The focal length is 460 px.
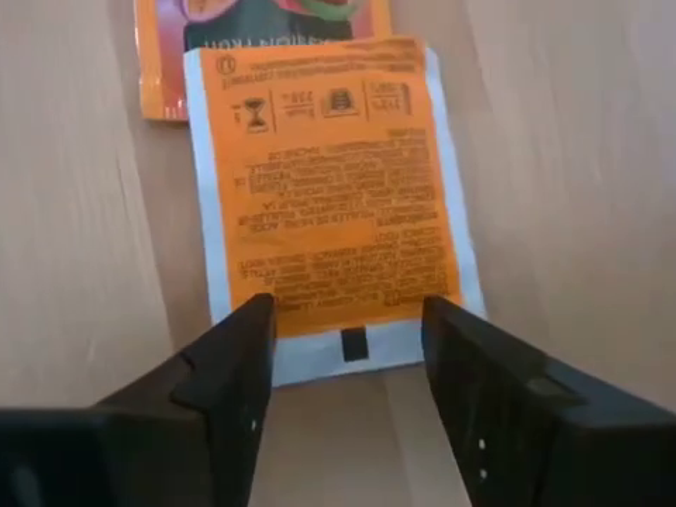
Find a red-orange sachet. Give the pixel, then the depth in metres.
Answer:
(261, 30), 0.111 metres

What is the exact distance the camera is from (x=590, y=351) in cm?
12.3

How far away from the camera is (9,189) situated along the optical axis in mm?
96

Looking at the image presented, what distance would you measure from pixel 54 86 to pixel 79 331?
5.7 centimetres

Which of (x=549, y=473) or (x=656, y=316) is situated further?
(x=656, y=316)

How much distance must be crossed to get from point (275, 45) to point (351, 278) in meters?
0.060

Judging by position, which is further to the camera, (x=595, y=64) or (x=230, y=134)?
(x=595, y=64)

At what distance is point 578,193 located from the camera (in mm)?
128

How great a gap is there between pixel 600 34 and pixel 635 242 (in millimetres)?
60

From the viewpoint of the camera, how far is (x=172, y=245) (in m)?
0.103

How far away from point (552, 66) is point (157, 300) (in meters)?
0.122

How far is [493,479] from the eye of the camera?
0.077 metres

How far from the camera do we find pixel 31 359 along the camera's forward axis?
3.67 inches

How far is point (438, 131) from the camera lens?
0.116 meters

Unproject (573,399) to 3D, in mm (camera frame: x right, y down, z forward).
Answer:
(32, 20, 65)

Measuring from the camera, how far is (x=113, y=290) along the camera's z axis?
9.9 cm

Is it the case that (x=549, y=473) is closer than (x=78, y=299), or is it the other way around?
(x=549, y=473)

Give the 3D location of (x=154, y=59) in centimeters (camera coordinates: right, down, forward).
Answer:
(-4.4, -4.6, 10.4)
